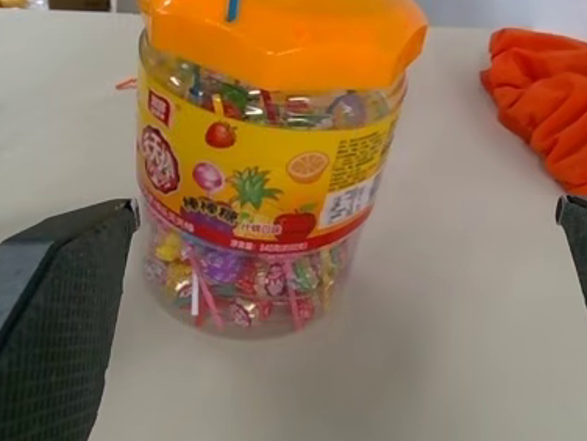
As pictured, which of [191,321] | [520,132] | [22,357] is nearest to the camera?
[22,357]

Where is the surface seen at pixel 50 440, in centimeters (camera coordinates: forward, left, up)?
(7.3, 2.7, -2.5)

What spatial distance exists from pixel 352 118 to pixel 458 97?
44.8 centimetres

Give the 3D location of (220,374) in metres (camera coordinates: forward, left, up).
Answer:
(0.368, 0.042, -0.089)

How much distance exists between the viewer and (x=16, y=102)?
54.2 cm

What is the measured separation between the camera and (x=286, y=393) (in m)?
0.364

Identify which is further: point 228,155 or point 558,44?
point 558,44

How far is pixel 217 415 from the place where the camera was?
13.67 inches

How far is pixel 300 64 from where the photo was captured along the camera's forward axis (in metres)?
0.269

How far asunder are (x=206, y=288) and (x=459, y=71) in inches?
20.70

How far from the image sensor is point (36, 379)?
69mm

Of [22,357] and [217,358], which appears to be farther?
[217,358]

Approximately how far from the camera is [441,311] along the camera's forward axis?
432 mm

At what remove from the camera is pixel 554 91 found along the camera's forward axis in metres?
0.594

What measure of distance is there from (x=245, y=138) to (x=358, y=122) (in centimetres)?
5.6

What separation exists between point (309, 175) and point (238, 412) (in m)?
0.140

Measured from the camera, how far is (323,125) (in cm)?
29.3

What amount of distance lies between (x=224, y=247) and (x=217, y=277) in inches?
1.06

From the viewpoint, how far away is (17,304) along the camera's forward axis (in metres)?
0.067

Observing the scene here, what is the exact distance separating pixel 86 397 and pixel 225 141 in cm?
22.1

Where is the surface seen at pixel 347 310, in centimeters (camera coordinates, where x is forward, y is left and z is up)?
(42.1, -3.6, -6.0)

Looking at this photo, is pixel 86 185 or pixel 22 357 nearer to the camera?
pixel 22 357

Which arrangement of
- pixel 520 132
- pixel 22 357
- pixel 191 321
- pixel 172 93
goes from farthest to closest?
pixel 520 132 > pixel 191 321 > pixel 172 93 > pixel 22 357
